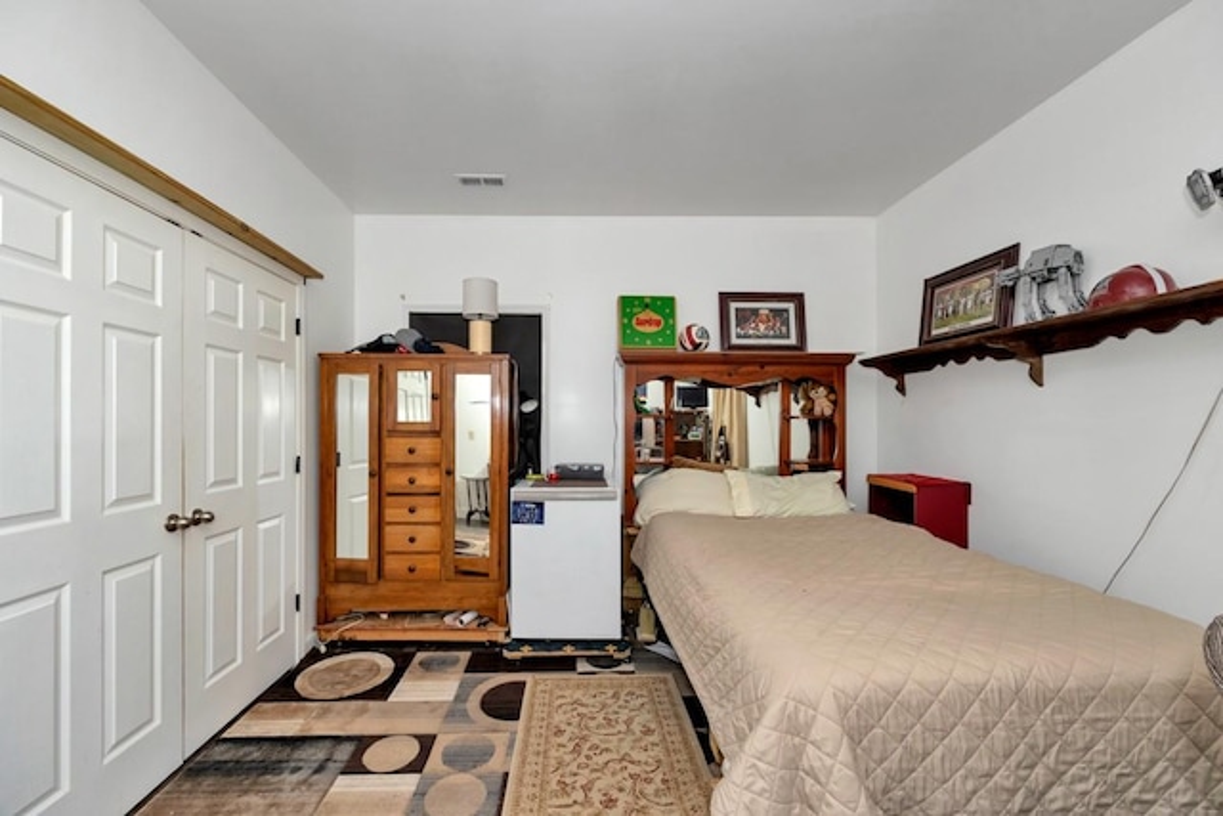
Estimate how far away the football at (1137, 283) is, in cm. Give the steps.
Edge pixels: (1086, 301), (1174, 280)
True size ≈ 31.1 cm
Size in the image = √((1174 − 1086)² + (301 − 280)²) = 90 px
Focal length ≈ 500 px
Depth = focal length × true size ÷ size in the image = 500 × 31.1 ÷ 90 = 172.8 cm
